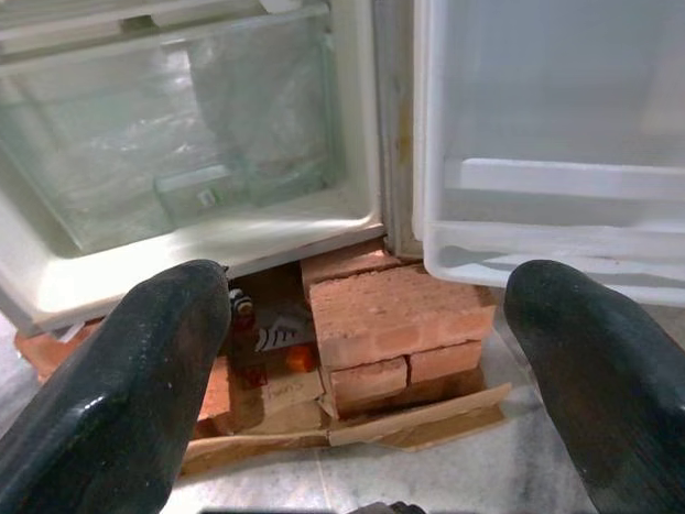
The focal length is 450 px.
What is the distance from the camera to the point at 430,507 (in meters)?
0.546

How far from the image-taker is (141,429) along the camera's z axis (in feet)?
0.204

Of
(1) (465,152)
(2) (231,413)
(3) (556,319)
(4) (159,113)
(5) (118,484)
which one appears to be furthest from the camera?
(2) (231,413)

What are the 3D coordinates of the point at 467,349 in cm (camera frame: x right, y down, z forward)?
(15.2, 11.3, 55.3)

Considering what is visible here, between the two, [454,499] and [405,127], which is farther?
[454,499]

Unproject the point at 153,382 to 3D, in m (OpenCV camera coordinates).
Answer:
(-0.027, 0.018, 0.064)

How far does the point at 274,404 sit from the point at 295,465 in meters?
0.095

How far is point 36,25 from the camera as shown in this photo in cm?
41.2

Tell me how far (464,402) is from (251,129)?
426 mm

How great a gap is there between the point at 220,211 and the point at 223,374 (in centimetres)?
22.3

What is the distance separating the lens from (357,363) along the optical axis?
0.532 metres

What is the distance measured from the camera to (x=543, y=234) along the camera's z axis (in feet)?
1.207

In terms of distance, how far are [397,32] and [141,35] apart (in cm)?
24.8

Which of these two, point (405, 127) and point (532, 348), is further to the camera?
point (405, 127)

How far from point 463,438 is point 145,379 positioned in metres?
0.613

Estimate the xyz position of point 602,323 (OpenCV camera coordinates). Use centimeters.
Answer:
(4.1, 1.0, 7.1)

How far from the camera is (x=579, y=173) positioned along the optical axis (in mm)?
335

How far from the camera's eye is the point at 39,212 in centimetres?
51.2

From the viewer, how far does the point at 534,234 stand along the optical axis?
14.56 inches

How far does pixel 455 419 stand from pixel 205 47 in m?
0.543

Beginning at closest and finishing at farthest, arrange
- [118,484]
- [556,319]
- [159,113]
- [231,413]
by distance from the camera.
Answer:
[118,484], [556,319], [159,113], [231,413]

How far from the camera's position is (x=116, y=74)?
450mm

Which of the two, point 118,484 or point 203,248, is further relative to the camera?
point 203,248
